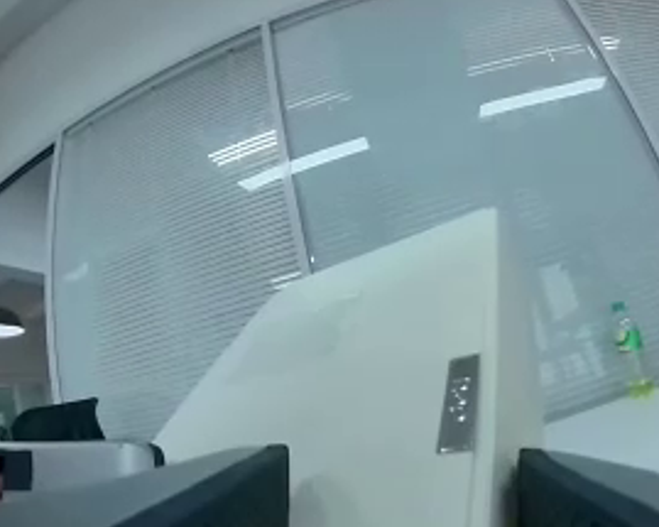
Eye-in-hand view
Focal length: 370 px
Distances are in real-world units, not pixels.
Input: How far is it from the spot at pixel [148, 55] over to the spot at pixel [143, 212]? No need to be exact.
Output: About 77 centimetres.
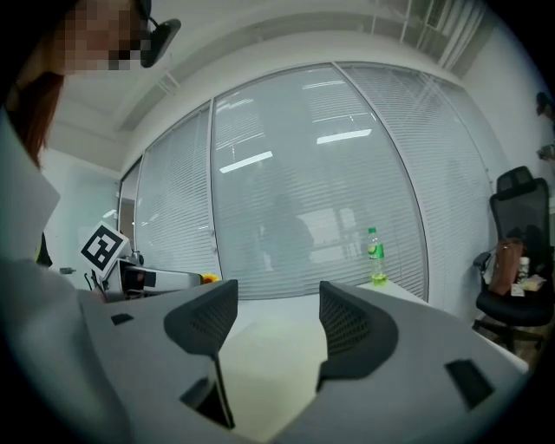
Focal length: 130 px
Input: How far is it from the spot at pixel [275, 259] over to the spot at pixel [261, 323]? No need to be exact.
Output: About 29 centimetres.
